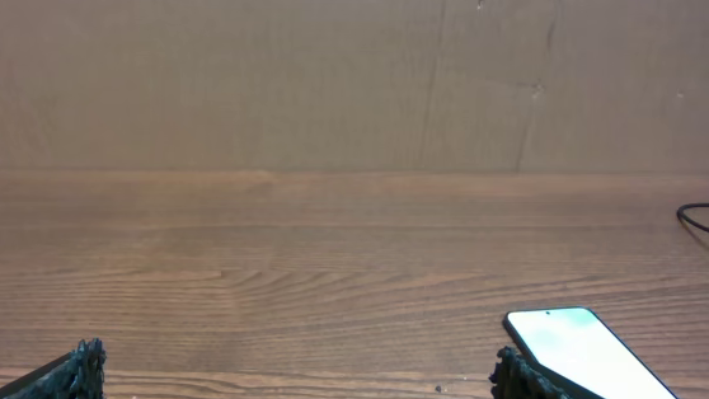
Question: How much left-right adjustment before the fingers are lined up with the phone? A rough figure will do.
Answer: Right 20 cm.

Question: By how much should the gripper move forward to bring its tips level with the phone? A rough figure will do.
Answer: 18 cm.

